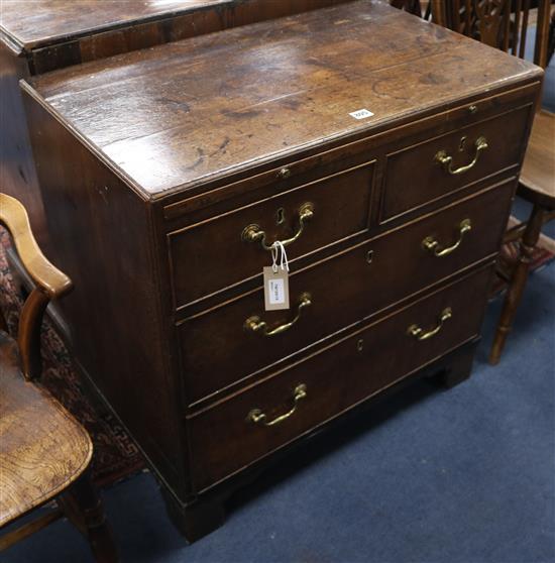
For the dark wooden leg at (518, 284) versus the top left drawer at (264, 226), the deeper object is the dark wooden leg.
The photo places the drawer at (341, 292) at a depth of 1.9 m.
